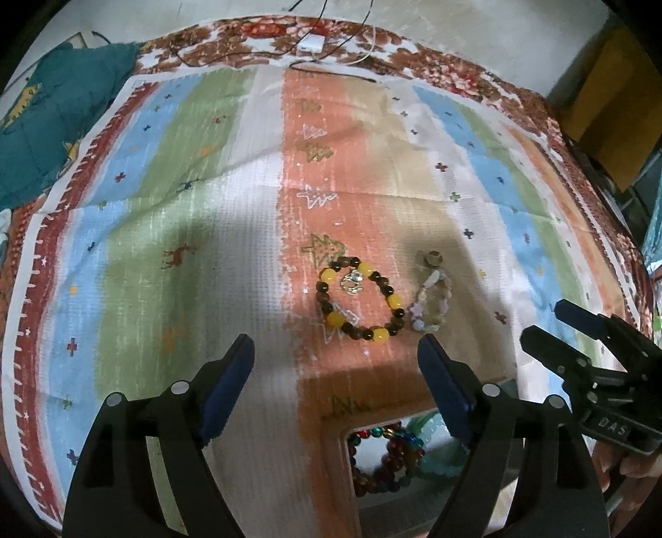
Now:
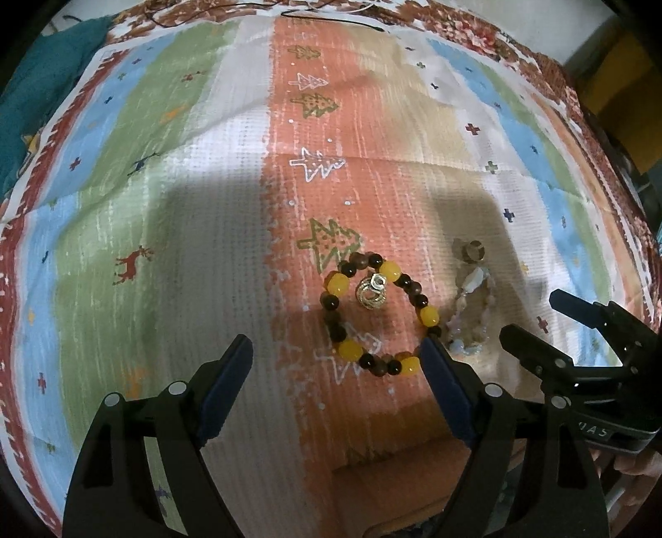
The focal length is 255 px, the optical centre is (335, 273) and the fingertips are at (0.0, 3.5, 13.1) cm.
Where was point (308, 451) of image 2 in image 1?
[302, 394]
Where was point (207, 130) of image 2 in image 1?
[238, 167]
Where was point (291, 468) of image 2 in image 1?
[287, 410]
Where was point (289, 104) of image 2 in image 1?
[297, 151]
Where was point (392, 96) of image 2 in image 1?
[375, 143]
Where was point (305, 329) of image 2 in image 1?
[304, 304]
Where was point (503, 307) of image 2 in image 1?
[459, 301]
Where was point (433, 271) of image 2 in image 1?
[399, 272]
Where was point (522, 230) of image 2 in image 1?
[480, 244]
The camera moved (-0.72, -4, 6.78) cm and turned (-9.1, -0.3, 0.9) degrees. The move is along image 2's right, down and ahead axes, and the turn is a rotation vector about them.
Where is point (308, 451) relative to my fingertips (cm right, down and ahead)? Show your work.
Same point in image 1: (302, 394)
Lens distortion: too large to triangulate
Estimated depth ≈ 12.1 cm
Right of the camera ≈ -1.6 cm
Down from the camera ≈ 10.4 cm
From the fingertips = (right, down, depth) − fingertips = (-1.6, 10.4, 12.1) − (0.0, 3.5, 13.1) = (-1.6, 6.9, -1.0) cm
Is that point where the fingertips would close? no
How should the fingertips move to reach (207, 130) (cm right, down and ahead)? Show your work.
Same point in image 1: (238, 167)
Lens distortion: too large to triangulate
Estimated depth ≈ 15.8 cm
Right of the camera ≈ -10.0 cm
Down from the camera ≈ -11.1 cm
From the fingertips = (right, down, depth) − fingertips = (-10.0, -11.1, 15.8) − (0.0, 3.5, 13.1) = (-10.0, -14.6, 2.7) cm
Is that point where the fingertips would close? no
